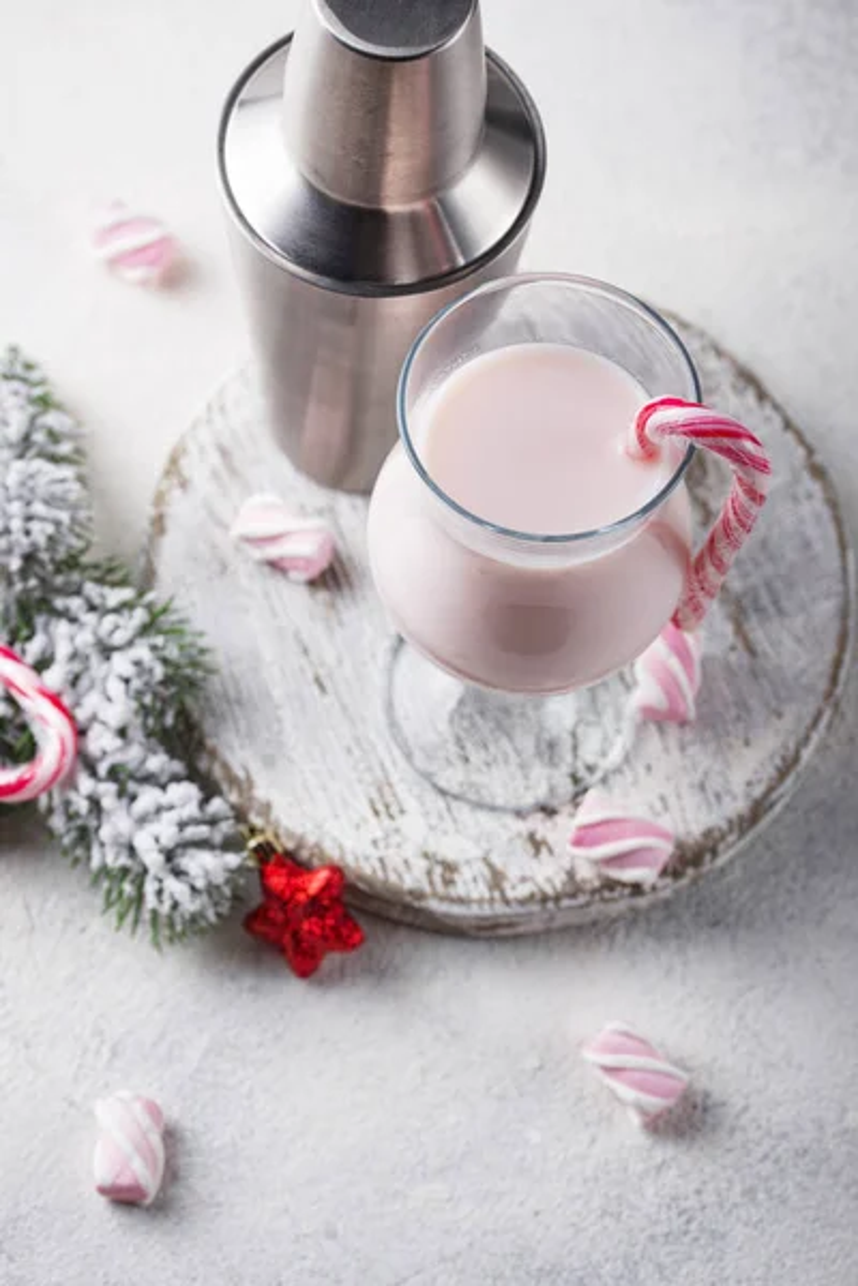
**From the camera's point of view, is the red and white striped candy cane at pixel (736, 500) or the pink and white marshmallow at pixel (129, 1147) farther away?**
The pink and white marshmallow

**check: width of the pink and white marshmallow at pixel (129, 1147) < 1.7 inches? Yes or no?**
Yes

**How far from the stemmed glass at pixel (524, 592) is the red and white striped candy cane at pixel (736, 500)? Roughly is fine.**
2 inches

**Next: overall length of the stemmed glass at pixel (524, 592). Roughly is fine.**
5 inches

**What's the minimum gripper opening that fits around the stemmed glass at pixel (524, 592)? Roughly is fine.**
3 inches

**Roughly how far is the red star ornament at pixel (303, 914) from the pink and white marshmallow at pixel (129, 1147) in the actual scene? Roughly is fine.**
3 inches

